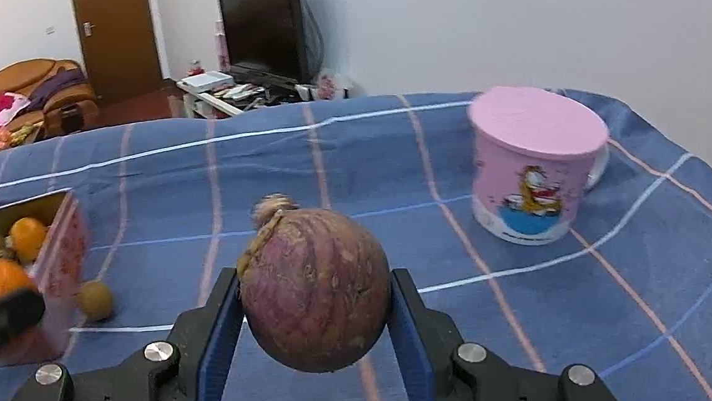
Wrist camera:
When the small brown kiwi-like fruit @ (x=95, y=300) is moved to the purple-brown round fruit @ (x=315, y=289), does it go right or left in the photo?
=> right
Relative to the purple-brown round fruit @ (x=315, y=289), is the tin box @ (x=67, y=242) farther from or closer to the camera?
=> farther
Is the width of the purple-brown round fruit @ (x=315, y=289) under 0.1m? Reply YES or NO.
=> YES
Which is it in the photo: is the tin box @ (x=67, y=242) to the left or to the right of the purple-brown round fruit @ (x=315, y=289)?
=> left
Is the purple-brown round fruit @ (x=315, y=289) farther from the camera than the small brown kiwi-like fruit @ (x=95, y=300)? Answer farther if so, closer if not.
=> closer
